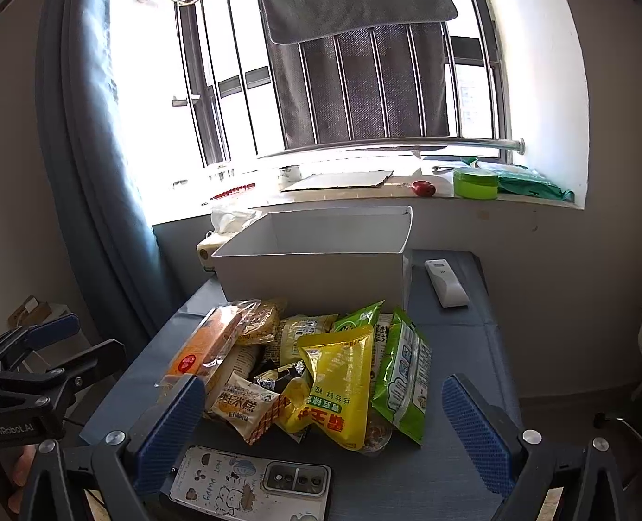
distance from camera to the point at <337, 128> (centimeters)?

95.0 cm.

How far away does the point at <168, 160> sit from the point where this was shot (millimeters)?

889 mm.

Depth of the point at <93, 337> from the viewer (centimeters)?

81.8 cm.

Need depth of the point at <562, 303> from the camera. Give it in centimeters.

53.6 cm.

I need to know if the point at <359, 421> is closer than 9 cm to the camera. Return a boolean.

False

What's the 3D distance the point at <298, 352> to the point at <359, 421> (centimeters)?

12.3 cm.

